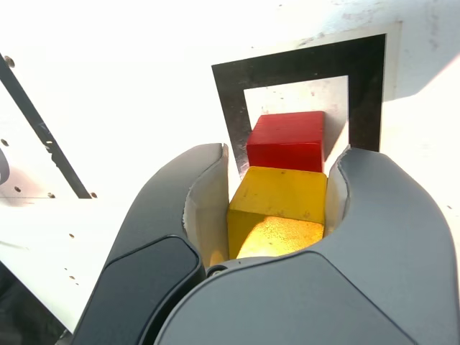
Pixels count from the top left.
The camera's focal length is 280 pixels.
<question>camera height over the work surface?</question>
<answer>6.7 inches</answer>
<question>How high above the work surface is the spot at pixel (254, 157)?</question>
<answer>1.7 inches</answer>
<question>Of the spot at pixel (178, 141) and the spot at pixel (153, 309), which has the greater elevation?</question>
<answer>the spot at pixel (153, 309)</answer>
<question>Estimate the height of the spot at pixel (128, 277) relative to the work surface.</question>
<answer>5.5 inches</answer>
